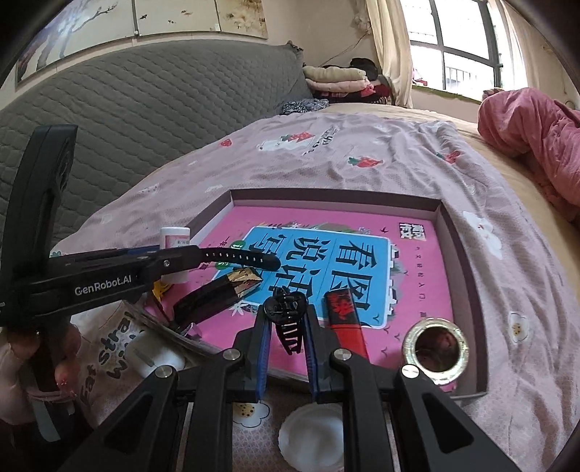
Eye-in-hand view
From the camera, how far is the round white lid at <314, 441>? Roughly 105 millimeters.
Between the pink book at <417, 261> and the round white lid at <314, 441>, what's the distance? Roughly 180 millimeters.
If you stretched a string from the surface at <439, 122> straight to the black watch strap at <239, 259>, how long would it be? Roughly 819 millimeters.
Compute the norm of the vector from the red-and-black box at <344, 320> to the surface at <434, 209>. Roughly 191 millimeters.
